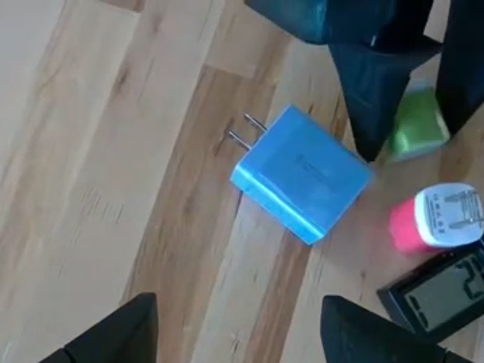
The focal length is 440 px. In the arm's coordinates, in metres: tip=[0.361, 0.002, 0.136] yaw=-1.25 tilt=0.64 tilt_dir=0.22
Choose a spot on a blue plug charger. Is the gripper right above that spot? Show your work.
Blue plug charger: pixel (300, 171)
Going straight down, the gripper lands at: (204, 348)
Gap right in the picture: about 0.045 m
Gap up in the picture: about 0.082 m
Picture right, in the arm's axes = (cos(yaw), sin(yaw)) = (cos(-1.25), sin(-1.25)) = (0.315, -0.949)
Picture up, in the arm's axes = (-sin(yaw), cos(yaw)) = (0.949, 0.315)
Move = gap right * picture right + gap up * picture up = 0.045 * (0.315, -0.949) + 0.082 * (0.949, 0.315) = (0.092, -0.017) m
New position = tip + move = (0.361, 0.002) + (0.092, -0.017) = (0.453, -0.015) m
Distance to move = sqrt(0.092^2 + (-0.017)^2) = 0.094 m
Lined up (within 0.02 m)? 0.094 >= 0.02, so no
